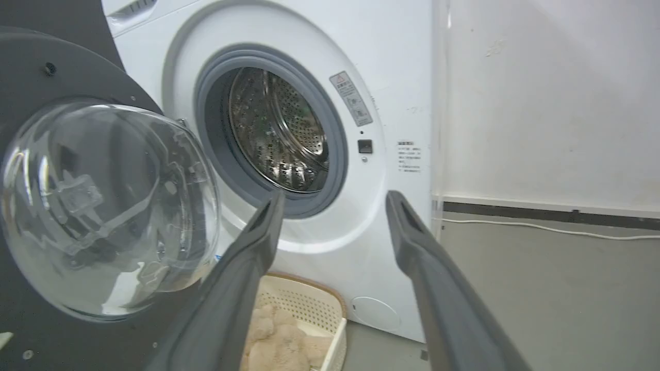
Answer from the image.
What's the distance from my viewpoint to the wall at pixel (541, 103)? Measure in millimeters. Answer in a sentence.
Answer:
Its depth is about 682 millimeters.
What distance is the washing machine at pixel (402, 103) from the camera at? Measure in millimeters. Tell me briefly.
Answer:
Close to 317 millimeters.
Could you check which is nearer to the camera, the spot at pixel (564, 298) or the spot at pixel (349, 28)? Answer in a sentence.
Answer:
That would be the spot at pixel (349, 28).
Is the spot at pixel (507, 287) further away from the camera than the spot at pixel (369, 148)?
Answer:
yes
